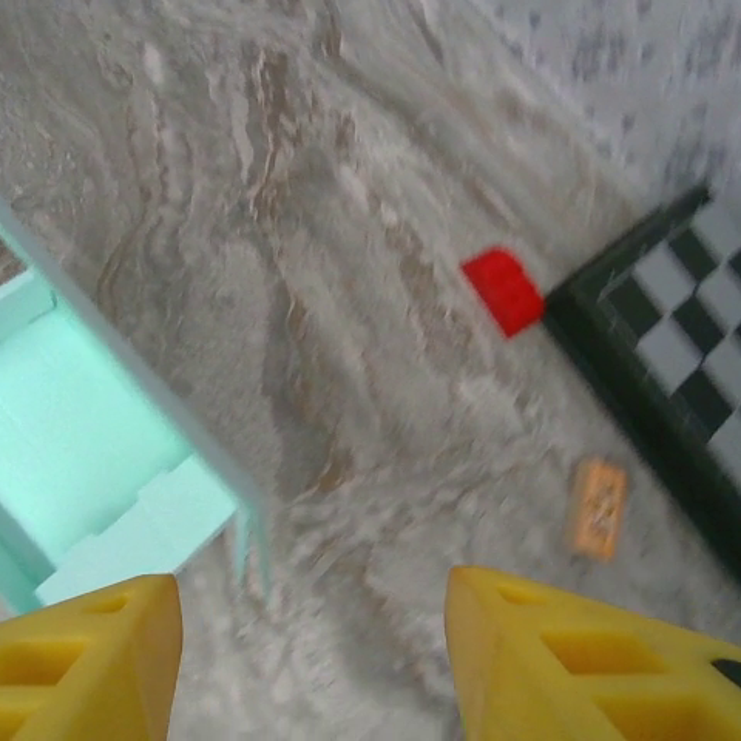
Prompt: Distance of the small wooden block from the gripper fingertips?
Response: 36.3 cm

